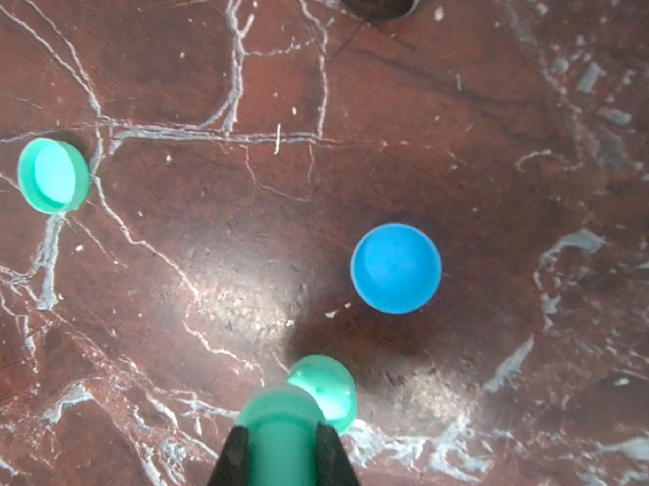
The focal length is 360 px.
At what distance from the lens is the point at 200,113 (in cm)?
12.2

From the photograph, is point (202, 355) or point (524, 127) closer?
point (524, 127)

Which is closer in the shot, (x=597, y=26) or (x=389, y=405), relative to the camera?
(x=597, y=26)

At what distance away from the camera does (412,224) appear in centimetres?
12.1

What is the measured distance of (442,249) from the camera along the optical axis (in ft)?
0.40

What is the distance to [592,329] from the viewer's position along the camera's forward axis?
121 mm

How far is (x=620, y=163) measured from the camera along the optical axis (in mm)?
113

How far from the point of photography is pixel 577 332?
0.12 meters

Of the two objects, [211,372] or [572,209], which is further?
[211,372]

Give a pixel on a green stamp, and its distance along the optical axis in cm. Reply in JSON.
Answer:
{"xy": [280, 484], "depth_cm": 7.6}

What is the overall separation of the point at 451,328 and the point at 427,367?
0.01m

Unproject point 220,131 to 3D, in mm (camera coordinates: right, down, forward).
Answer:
(-37, -37, 123)

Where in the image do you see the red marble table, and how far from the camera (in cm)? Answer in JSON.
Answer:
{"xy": [552, 174], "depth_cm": 11.5}

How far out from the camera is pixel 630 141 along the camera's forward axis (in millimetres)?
111

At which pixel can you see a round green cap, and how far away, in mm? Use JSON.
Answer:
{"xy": [333, 393], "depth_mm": 127}

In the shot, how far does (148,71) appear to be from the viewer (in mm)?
122

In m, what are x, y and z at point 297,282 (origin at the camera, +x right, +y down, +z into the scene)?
(-0.011, 0.013, 0.128)

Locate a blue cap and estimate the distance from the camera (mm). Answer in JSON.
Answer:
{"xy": [396, 268], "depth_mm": 121}

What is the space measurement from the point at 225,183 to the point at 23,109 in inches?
3.54

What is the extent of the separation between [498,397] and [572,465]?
0.099 feet

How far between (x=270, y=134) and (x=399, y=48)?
4.7 centimetres
